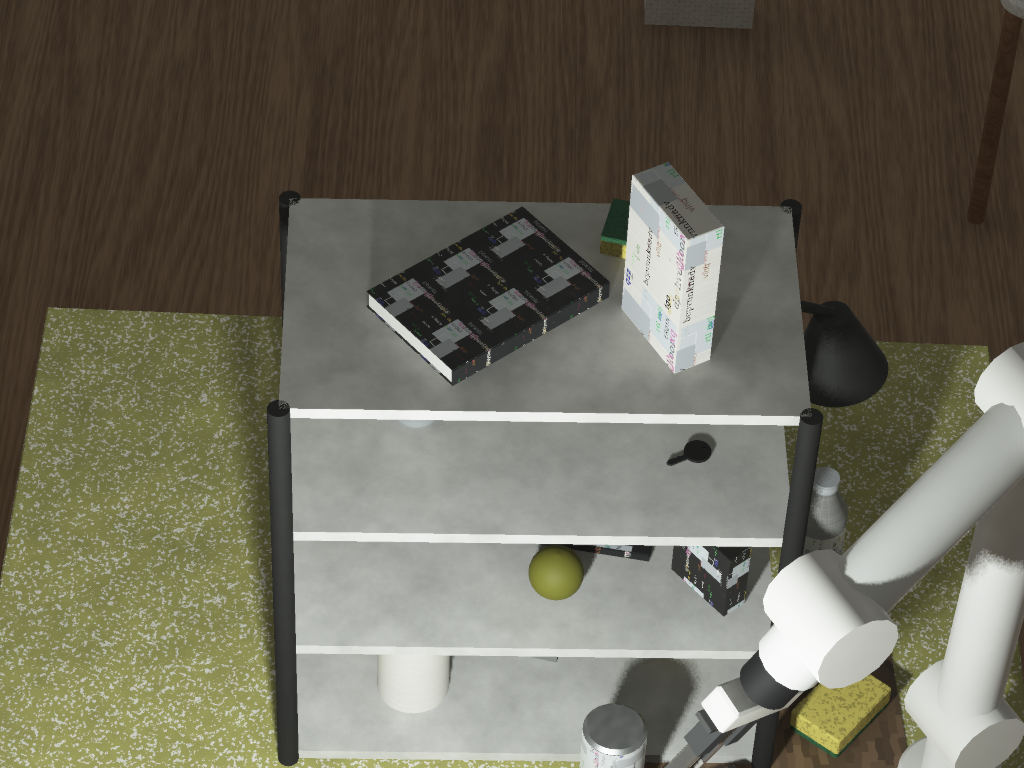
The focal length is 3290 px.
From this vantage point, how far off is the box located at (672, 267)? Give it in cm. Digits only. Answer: 302
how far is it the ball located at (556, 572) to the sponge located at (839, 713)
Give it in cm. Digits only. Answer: 37
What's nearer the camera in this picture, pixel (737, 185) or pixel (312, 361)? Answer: pixel (312, 361)
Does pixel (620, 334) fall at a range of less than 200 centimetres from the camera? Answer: No.
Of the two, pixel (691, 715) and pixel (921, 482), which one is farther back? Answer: pixel (691, 715)
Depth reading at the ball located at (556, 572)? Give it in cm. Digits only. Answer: 332
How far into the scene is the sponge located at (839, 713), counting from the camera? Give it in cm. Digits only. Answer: 347
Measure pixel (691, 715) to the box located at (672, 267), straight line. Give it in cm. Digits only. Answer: 65
